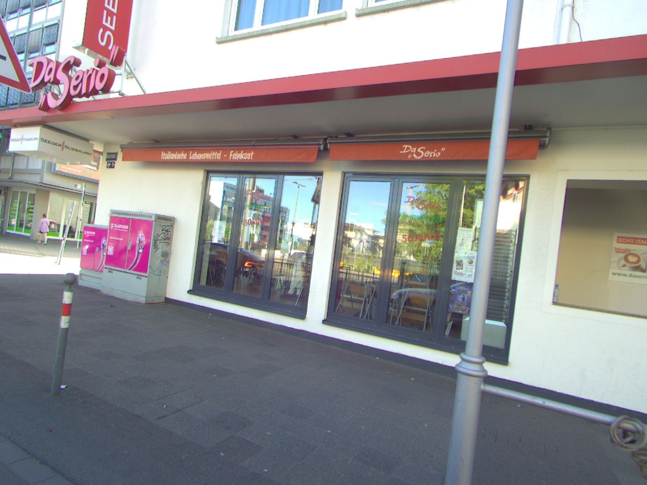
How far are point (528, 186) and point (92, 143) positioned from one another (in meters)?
9.38

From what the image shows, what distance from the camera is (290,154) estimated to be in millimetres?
6502

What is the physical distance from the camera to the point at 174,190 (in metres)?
8.20

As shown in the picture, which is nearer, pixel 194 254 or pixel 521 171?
pixel 521 171

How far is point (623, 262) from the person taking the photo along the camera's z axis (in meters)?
6.45

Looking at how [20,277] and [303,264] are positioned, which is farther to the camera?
[20,277]

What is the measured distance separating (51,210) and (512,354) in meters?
31.4

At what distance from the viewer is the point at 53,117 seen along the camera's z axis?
25.4 feet

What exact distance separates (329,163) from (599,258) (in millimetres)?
4574

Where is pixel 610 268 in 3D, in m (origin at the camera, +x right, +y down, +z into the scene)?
(4.53, 0.40, 6.53)

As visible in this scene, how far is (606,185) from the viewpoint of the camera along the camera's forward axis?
514 cm

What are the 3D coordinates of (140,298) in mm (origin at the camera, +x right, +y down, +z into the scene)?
(-3567, 1043, 7601)

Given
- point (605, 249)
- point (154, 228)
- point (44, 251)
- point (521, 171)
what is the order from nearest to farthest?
point (521, 171) → point (605, 249) → point (154, 228) → point (44, 251)

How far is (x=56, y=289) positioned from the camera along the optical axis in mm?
7996

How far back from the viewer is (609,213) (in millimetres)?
6596

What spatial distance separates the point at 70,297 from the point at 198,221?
278 centimetres

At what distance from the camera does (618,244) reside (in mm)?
6509

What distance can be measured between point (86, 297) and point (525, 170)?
791 cm

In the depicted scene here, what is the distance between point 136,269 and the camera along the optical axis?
776cm

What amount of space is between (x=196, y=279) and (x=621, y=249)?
24.0 ft

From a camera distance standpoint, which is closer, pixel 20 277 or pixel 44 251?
pixel 20 277

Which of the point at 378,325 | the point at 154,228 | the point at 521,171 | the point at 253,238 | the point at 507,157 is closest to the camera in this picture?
the point at 507,157

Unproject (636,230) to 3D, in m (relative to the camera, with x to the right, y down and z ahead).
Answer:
(4.84, -0.17, 6.44)
